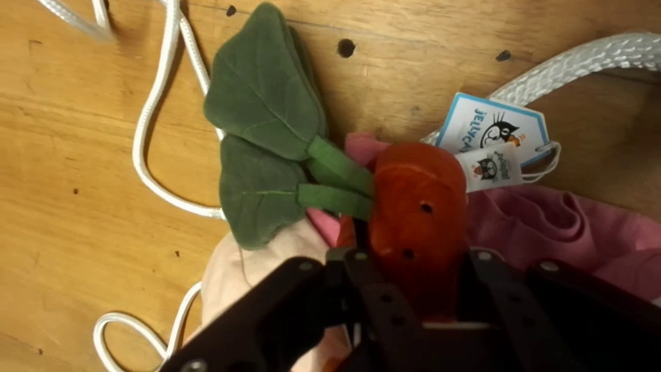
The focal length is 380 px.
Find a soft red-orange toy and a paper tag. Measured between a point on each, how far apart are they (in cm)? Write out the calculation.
Soft red-orange toy: at (416, 226), depth ≈ 13.0 cm
Paper tag: at (487, 123), depth ≈ 17.4 cm
Difference in the image plane ≈ 6.0 cm
Depth difference = 17.4 − 13.0 = 4.4 cm
Distance = √(difference in the image plane² + depth difference²) = √(6.0² + 4.4²) = 7.4 cm
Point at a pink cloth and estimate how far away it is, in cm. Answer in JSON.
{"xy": [535, 222], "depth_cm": 16.5}
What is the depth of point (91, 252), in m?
0.29
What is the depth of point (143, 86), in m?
0.24
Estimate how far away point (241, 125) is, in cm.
16.6
